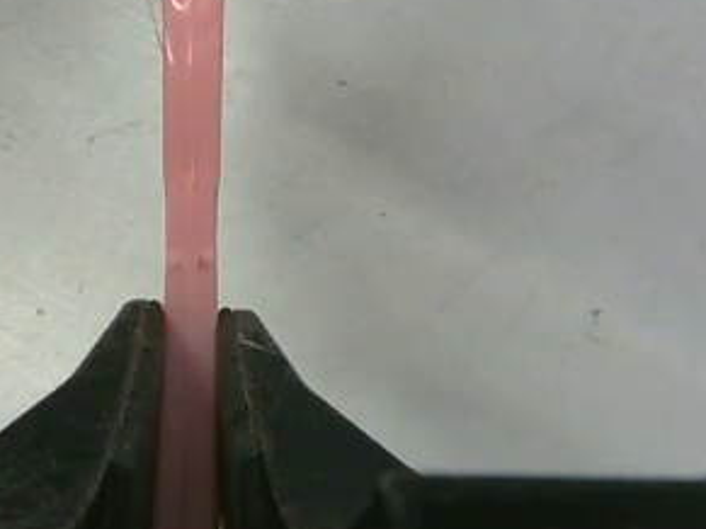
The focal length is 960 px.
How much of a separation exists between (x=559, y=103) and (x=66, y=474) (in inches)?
12.50

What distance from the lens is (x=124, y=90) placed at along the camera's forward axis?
36.6cm

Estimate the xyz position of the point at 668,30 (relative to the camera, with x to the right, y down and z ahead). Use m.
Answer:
(0.115, -0.087, 0.369)

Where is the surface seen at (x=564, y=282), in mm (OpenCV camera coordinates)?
(78, 6, 376)

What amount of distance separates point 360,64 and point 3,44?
14.2cm

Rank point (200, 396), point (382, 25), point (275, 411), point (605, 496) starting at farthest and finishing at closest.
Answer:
point (382, 25), point (200, 396), point (275, 411), point (605, 496)

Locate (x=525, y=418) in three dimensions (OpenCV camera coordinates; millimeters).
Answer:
(64, 58, 379)

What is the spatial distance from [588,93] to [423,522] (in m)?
0.353

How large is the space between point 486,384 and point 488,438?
20 millimetres

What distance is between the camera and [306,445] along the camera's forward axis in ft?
0.297

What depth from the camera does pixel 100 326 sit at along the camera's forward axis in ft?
1.226

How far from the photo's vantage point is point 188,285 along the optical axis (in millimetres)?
130

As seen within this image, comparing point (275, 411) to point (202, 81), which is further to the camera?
point (202, 81)

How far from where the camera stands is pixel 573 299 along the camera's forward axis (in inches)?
14.81

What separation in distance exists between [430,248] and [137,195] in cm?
11.6

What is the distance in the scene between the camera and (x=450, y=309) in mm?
376

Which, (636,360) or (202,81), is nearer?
(202,81)

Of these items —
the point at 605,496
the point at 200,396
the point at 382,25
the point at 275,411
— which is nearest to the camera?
the point at 605,496

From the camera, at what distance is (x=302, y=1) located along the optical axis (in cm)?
36.5

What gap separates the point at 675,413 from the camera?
0.380 meters

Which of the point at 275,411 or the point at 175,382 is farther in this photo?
the point at 175,382

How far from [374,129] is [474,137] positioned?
3.7 cm

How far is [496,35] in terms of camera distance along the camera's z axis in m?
0.368
